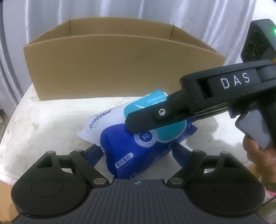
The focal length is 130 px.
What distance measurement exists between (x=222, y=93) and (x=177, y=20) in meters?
0.567

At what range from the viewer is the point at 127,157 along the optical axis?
10.5cm

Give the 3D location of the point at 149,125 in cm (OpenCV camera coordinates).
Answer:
(0.9, 0.7, 9.5)

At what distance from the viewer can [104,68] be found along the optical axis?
20.4 cm

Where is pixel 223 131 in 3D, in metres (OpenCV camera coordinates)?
(0.189, 0.034, 0.239)

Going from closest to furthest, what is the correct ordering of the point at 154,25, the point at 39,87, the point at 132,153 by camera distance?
1. the point at 132,153
2. the point at 39,87
3. the point at 154,25

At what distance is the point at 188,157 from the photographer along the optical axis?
0.306ft

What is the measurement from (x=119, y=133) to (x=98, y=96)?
0.159 metres

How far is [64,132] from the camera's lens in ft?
0.602

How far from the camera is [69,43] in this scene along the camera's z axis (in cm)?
15.2

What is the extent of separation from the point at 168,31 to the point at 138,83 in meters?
0.299

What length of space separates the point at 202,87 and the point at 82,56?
0.184 metres

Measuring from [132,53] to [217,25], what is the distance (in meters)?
0.607

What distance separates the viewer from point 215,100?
0.064 metres

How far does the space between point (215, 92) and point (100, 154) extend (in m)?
0.113

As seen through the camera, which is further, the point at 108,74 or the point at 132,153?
the point at 108,74

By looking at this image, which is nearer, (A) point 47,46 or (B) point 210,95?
(B) point 210,95

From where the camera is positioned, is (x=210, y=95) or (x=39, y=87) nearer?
(x=210, y=95)

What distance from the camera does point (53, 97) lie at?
8.64 inches

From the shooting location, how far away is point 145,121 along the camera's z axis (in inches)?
3.77

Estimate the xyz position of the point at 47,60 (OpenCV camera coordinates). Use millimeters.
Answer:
(-149, -92, 161)

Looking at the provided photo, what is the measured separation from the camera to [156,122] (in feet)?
0.302

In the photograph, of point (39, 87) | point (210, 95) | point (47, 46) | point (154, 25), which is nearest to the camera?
point (210, 95)
